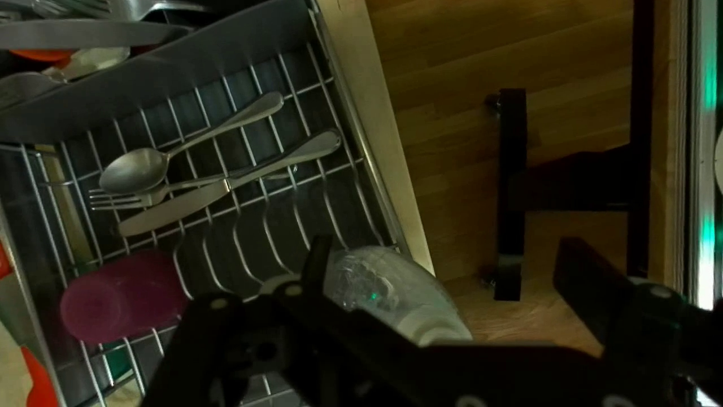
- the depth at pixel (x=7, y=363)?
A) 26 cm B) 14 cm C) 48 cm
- C) 48 cm
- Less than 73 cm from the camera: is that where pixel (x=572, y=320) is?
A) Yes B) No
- B) No
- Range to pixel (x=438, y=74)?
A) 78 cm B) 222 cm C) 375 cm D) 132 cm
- D) 132 cm
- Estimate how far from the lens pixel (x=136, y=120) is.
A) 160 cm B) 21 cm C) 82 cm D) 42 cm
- D) 42 cm
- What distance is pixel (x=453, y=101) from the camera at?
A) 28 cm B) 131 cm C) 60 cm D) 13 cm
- B) 131 cm
